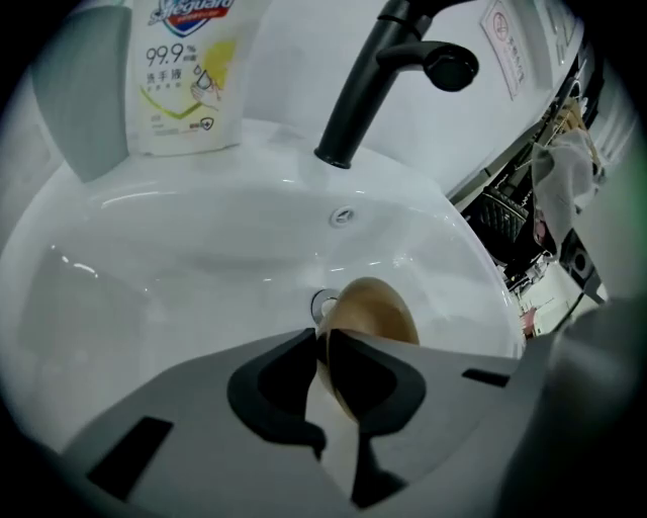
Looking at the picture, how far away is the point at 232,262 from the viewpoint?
0.162m

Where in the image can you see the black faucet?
(380, 76)

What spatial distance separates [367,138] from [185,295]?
1.162 feet

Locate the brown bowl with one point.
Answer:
(376, 310)

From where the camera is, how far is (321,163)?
5.98 inches

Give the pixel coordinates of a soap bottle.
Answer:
(190, 72)

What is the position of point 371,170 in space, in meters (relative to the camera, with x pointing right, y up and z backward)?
(0.070, 0.120, -0.193)

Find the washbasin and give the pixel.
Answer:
[152, 272]

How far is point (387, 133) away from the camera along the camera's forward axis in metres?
0.214

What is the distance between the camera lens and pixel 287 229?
0.504 ft

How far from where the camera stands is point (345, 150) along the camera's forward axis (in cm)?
13.9

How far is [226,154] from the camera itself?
0.107m

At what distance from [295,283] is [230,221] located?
12.0cm

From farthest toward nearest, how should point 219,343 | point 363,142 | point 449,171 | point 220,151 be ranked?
point 449,171
point 363,142
point 219,343
point 220,151

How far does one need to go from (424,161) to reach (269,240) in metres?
0.368

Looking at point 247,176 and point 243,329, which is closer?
point 247,176

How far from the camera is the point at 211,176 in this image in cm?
9.6

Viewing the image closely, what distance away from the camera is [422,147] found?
24.5 centimetres

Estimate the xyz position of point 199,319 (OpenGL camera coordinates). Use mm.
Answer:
(-144, -76, -144)

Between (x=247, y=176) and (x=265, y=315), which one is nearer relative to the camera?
(x=247, y=176)

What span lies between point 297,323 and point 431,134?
1.384 ft
